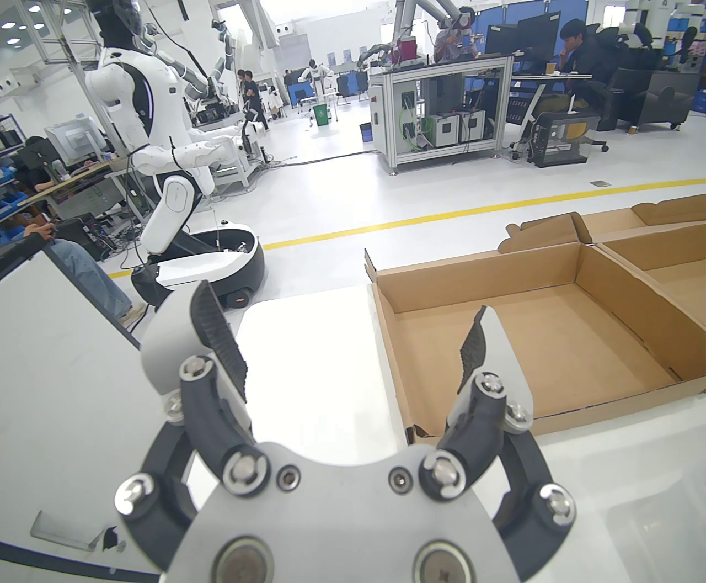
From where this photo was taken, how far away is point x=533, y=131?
Approx. 240.0 centimeters
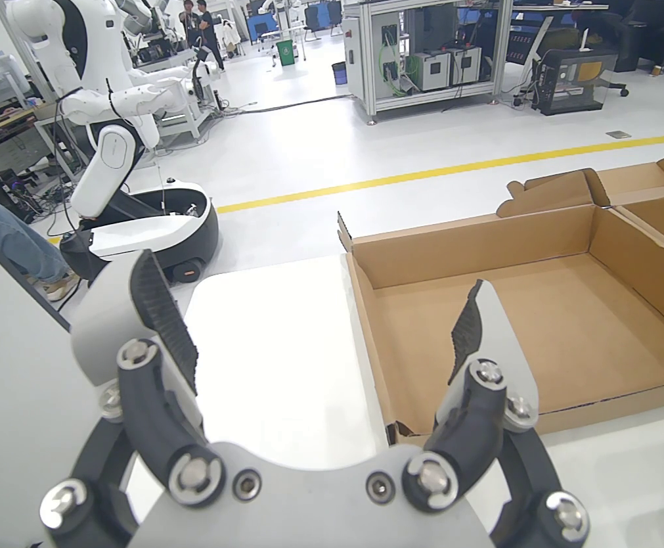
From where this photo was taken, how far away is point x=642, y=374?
Approx. 28.6 centimeters
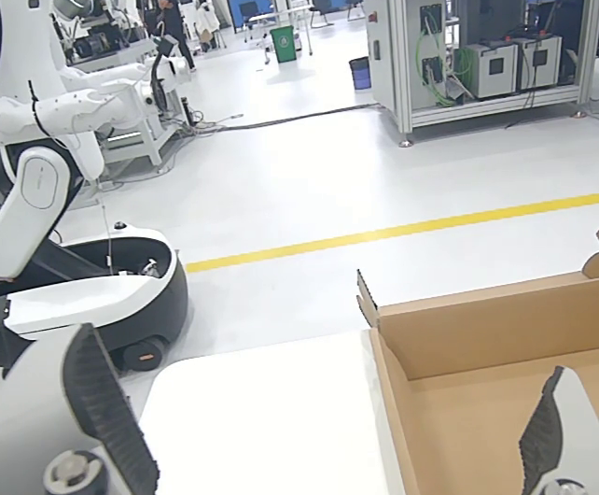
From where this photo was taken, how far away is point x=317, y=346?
Approx. 47.3 centimeters
